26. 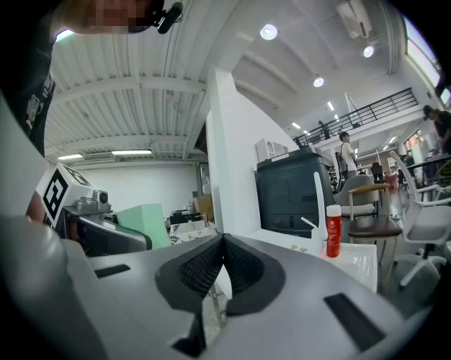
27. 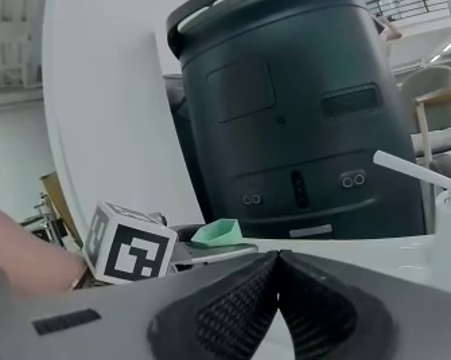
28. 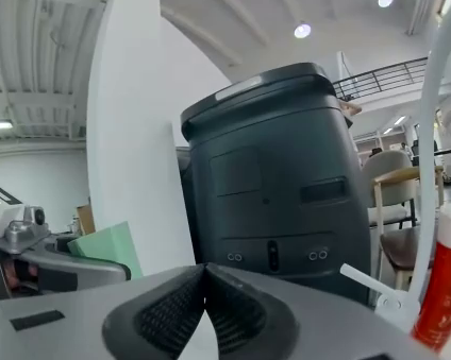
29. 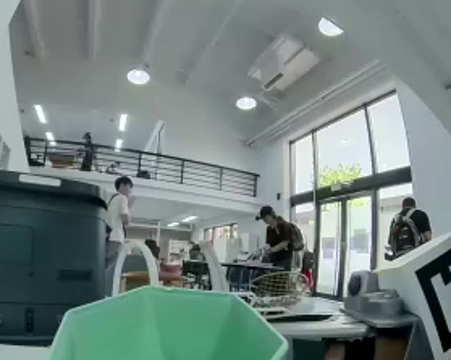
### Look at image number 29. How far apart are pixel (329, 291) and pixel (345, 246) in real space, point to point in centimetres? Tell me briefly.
Straight-line distance, pixel (329, 291) to pixel (345, 246): 113cm.

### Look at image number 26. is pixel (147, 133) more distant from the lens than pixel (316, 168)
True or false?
true

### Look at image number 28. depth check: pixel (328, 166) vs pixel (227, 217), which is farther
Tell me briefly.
Of pixel (328, 166) and pixel (227, 217), the more remote from the camera is pixel (227, 217).

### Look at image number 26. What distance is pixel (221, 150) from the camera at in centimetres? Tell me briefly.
The z-distance from the camera to pixel (221, 150) is 83cm.

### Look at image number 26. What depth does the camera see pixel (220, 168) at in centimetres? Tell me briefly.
The estimated depth of pixel (220, 168) from the camera is 86cm.

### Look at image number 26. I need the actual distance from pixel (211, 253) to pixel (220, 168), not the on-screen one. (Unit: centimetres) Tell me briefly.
In the real scene, pixel (211, 253) and pixel (220, 168) are separated by 80cm, point to point.

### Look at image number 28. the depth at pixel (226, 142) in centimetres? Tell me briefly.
From where the picture was taken, pixel (226, 142) is about 47cm away.

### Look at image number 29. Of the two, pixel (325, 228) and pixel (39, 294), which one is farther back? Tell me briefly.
Between pixel (39, 294) and pixel (325, 228), the one that lies farther from the camera is pixel (325, 228).

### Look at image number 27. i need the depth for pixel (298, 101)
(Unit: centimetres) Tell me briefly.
The camera sees pixel (298, 101) at a depth of 37cm.

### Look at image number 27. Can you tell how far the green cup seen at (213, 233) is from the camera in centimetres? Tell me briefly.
The estimated depth of the green cup seen at (213, 233) from the camera is 31cm.

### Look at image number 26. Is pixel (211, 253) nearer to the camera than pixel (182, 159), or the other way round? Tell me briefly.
Pixel (182, 159) and pixel (211, 253) differ in depth, and the closer of them is pixel (211, 253).

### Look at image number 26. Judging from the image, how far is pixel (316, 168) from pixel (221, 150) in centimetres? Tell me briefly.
The estimated distance from pixel (221, 150) to pixel (316, 168) is 69cm.

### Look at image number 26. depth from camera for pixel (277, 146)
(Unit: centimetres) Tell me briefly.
The range from the camera to pixel (277, 146) is 232cm.

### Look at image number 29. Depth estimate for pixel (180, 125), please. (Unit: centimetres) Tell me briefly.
Measured from the camera, pixel (180, 125) is 674cm away.

